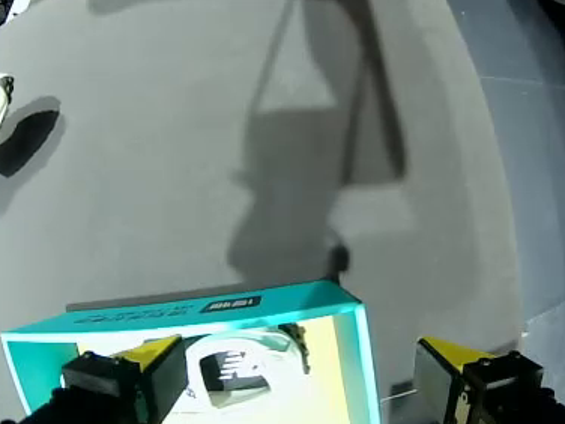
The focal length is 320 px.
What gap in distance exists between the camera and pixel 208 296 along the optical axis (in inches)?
14.22

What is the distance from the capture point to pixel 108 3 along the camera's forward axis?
40.4 cm

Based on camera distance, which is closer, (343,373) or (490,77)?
(343,373)

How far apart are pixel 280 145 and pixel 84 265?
30.4 centimetres

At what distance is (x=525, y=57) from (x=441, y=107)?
1.57 m

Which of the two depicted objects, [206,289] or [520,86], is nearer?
[206,289]

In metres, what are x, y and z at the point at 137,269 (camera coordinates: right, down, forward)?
(-0.183, 0.070, 0.366)

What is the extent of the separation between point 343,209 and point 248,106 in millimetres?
175

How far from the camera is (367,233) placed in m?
0.37

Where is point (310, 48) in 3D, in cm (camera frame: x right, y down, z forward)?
(3.3, -22.2, 39.2)

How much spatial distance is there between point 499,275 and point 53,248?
636 mm

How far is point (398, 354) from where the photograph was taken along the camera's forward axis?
0.36 m

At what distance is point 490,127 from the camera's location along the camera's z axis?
386mm

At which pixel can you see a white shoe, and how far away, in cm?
[239, 369], 30.5 cm

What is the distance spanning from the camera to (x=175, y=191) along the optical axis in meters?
0.38

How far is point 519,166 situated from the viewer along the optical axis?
3.854ft

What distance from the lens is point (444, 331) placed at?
0.36 m

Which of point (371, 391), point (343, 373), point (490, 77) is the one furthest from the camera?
point (490, 77)
